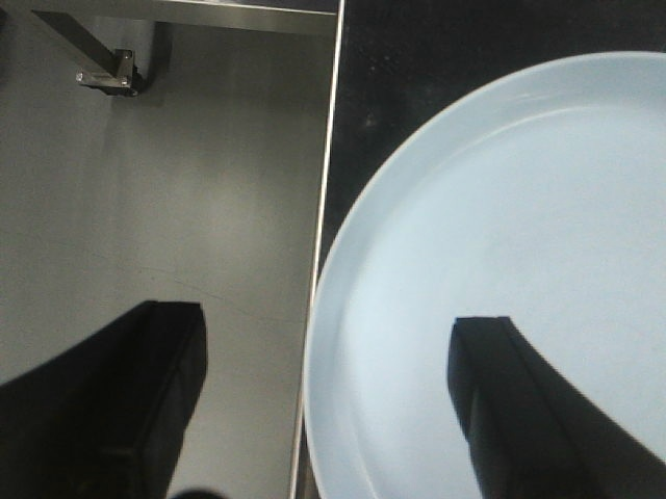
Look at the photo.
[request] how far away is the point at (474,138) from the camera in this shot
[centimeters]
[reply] 16.5 centimeters
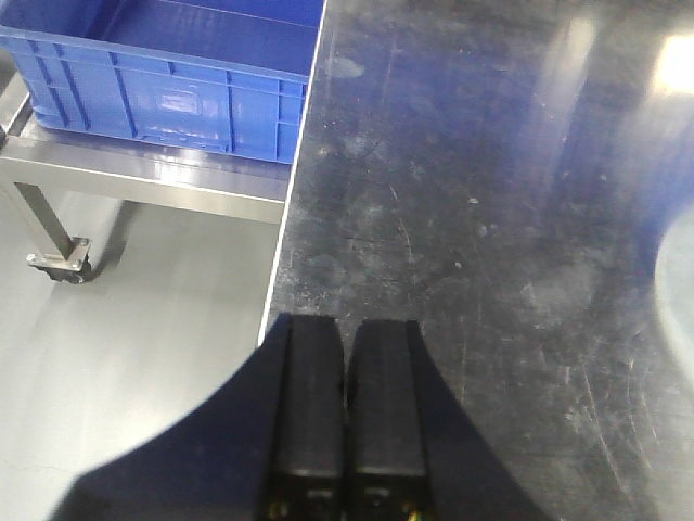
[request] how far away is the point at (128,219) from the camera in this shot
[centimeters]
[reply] 118.2 centimeters
